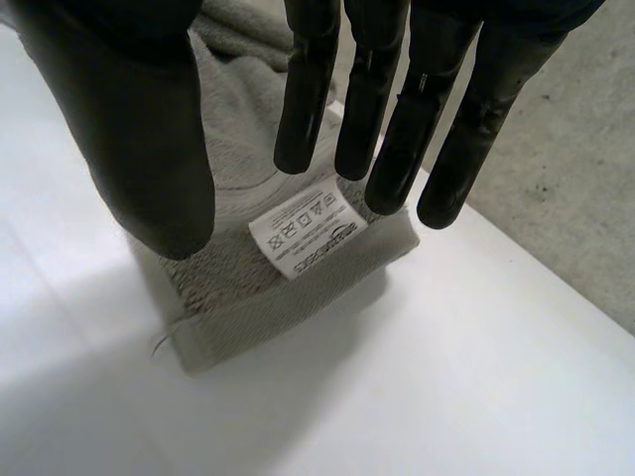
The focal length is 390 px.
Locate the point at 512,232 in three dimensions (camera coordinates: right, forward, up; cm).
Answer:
(27.9, 54.7, 0.3)

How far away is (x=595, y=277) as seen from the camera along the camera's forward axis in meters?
0.502

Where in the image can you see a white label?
[305,227]

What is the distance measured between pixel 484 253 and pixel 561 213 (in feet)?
0.515

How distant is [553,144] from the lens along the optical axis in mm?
504

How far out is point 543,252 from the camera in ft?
1.740

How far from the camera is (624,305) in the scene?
0.490 m

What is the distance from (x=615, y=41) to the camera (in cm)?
45.5

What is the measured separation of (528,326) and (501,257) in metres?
0.123

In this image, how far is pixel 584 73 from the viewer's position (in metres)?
0.475

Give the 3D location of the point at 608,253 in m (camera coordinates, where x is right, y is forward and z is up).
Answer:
(0.373, 0.490, -0.024)

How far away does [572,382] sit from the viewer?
0.322 meters

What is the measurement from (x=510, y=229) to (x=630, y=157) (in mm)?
158

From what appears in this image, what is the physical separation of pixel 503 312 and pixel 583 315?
0.171m

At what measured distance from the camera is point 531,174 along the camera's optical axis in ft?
1.715
